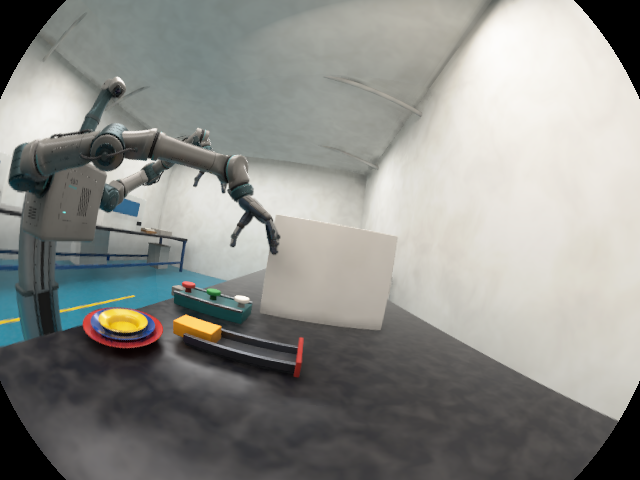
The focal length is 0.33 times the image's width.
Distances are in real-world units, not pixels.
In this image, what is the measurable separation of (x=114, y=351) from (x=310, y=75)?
3101 millimetres

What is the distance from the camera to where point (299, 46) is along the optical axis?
1.696 m

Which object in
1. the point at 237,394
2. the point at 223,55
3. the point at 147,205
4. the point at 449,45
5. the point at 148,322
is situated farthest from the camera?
the point at 147,205

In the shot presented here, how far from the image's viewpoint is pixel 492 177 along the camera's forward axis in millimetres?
1038

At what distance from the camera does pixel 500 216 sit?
95.9cm

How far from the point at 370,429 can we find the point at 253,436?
0.147 m

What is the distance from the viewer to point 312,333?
0.539 m

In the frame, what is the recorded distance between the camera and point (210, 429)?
0.143 meters

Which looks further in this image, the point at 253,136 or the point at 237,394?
the point at 253,136

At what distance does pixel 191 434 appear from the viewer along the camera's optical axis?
0.124 m

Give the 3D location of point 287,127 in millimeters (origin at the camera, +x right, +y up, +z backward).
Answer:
(-624, 2158, -3618)

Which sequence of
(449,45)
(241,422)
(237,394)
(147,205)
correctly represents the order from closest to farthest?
(241,422) < (237,394) < (449,45) < (147,205)

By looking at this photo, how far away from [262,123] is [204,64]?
1.727 meters

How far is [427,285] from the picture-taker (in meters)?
1.737

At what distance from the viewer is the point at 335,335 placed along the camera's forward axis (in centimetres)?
54.9

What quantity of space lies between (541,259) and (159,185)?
7190mm

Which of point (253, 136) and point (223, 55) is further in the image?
point (253, 136)

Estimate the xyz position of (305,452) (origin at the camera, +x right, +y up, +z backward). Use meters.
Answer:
(-0.016, -0.229, -0.144)

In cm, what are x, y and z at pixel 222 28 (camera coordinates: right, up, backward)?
(-111.0, 240.7, -133.2)

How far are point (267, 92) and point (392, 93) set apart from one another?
1843 millimetres

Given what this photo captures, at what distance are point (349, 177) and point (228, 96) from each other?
3543 millimetres

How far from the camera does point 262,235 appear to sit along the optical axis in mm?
5107

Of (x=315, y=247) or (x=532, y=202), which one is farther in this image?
(x=532, y=202)
